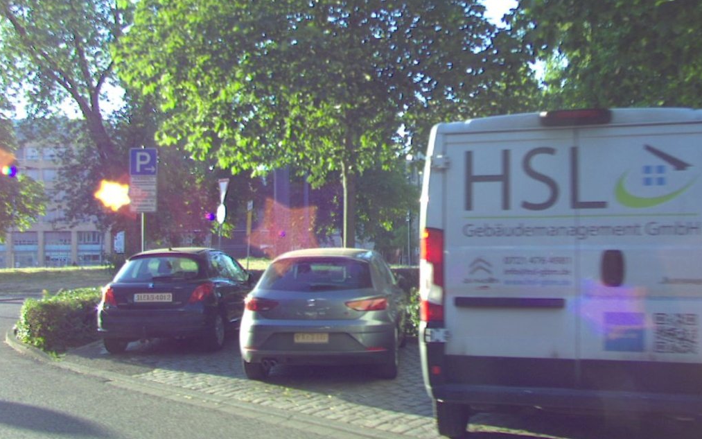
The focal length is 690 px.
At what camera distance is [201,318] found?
9344 millimetres

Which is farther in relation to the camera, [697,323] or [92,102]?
[92,102]

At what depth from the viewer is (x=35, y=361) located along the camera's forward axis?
9.71 meters

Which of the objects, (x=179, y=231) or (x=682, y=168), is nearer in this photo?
(x=682, y=168)

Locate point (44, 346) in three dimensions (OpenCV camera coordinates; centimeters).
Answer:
(-462, 187, 1041)

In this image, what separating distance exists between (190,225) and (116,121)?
27.8 ft

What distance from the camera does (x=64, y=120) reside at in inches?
1359

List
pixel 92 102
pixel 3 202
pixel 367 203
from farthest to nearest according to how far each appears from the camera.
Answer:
pixel 3 202 → pixel 367 203 → pixel 92 102

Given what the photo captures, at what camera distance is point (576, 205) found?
4300 millimetres

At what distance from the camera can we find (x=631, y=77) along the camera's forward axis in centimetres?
778

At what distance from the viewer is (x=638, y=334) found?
4.14m

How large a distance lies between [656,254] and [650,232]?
0.13 metres

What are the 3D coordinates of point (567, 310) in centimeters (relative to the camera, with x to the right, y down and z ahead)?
(135, 55, 429)

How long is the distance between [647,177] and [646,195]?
110 millimetres

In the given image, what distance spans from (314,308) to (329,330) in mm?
261

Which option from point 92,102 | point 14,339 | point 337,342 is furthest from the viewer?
point 92,102

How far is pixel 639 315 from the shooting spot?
4150 millimetres

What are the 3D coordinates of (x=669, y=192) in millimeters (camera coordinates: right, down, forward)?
(1928, -155, 4178)

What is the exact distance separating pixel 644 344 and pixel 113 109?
130ft

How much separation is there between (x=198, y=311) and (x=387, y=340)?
341 centimetres

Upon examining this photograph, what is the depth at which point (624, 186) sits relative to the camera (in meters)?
4.23

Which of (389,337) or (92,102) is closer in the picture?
(389,337)

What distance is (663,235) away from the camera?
13.7 feet
